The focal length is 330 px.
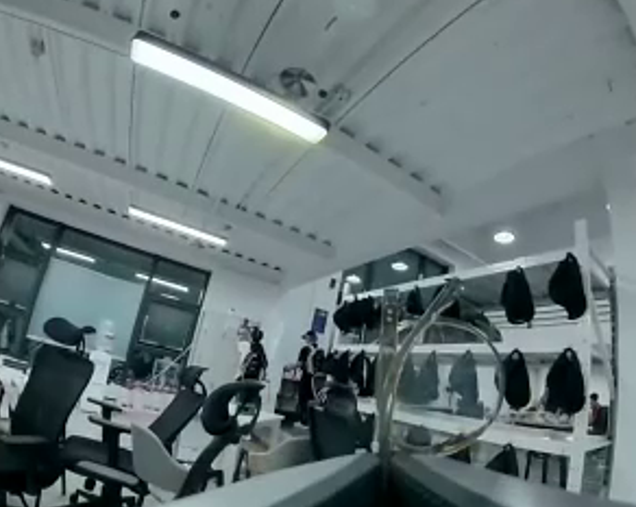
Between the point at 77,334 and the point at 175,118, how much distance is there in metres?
1.847

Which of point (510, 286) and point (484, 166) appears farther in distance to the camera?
point (484, 166)

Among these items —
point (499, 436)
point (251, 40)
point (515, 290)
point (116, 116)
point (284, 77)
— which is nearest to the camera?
point (499, 436)

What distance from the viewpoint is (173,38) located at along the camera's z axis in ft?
6.225

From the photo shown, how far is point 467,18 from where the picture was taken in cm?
139.4

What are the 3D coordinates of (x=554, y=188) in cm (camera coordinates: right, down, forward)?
(158.5, -49.6, 189.2)

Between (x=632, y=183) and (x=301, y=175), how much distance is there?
2600 mm

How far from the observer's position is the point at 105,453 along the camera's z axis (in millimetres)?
1658

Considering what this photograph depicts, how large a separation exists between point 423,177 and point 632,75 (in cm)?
169.3

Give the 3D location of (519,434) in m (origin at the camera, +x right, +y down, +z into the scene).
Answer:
(0.853, 0.776, 1.110)

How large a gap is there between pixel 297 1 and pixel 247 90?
1.772ft

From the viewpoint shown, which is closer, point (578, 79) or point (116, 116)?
point (578, 79)

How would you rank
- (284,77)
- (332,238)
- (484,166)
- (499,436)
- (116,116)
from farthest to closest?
(332,238) → (116,116) → (484,166) → (284,77) → (499,436)

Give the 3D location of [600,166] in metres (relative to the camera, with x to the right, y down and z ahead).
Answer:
(1.747, -0.619, 1.616)

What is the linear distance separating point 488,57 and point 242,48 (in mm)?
1434

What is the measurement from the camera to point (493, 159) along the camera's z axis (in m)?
2.251

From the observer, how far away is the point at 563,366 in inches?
39.55

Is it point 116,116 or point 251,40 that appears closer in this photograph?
point 251,40

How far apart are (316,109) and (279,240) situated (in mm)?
2126

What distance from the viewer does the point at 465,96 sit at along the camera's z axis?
1.837m

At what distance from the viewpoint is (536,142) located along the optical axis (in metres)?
1.947

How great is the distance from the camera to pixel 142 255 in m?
4.514

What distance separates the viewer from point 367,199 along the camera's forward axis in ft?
10.518
